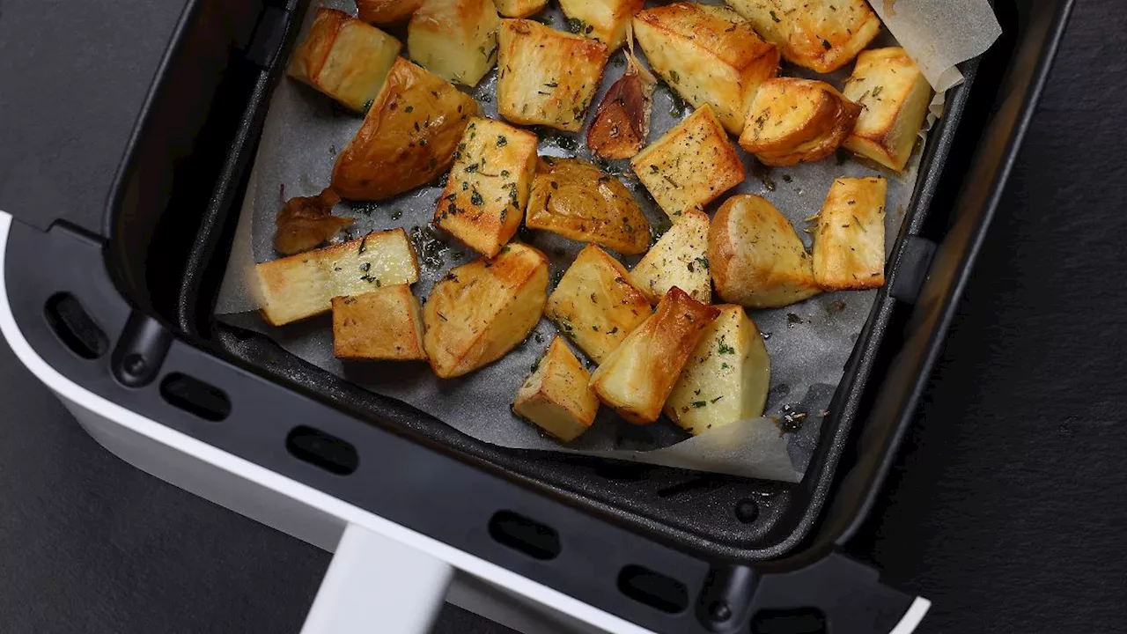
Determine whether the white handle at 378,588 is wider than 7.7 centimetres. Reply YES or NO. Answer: NO
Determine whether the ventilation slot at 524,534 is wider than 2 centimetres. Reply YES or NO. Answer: NO
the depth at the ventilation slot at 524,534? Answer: About 47.9 centimetres.
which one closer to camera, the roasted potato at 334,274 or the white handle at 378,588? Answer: Going with the white handle.
